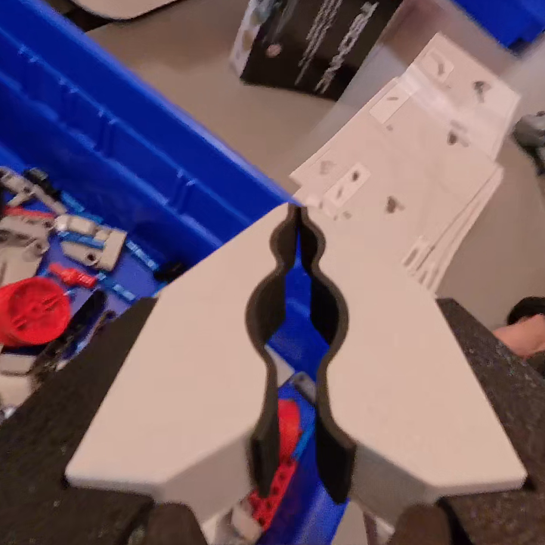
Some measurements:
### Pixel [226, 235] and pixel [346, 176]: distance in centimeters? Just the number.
17.1

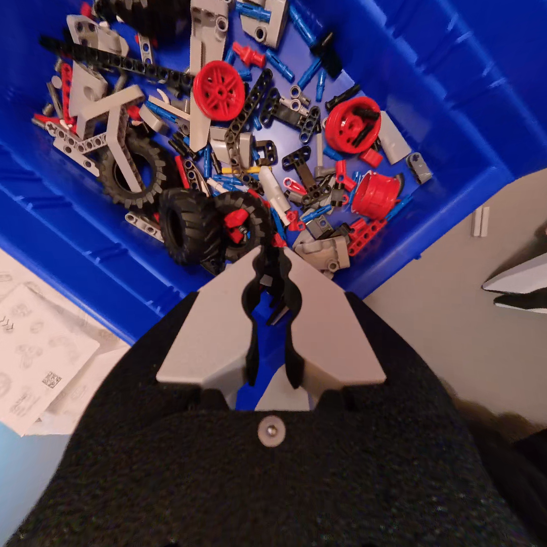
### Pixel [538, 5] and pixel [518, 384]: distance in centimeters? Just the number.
29.0

